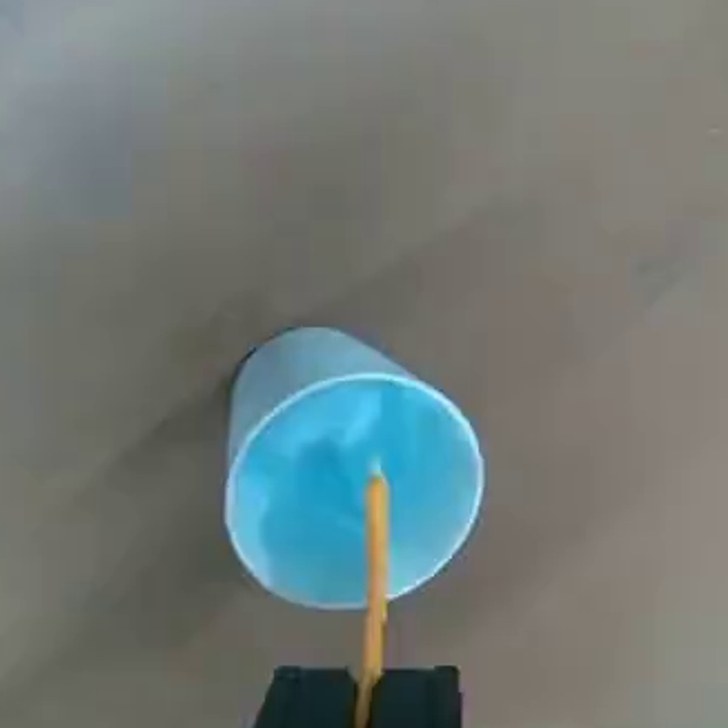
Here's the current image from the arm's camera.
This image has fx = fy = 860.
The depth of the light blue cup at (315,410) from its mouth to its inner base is 76 mm.
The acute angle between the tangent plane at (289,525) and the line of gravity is 8°.
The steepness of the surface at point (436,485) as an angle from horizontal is 84°.
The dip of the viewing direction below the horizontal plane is 67°.
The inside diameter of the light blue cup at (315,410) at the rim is 69 mm.
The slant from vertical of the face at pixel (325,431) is 80°.
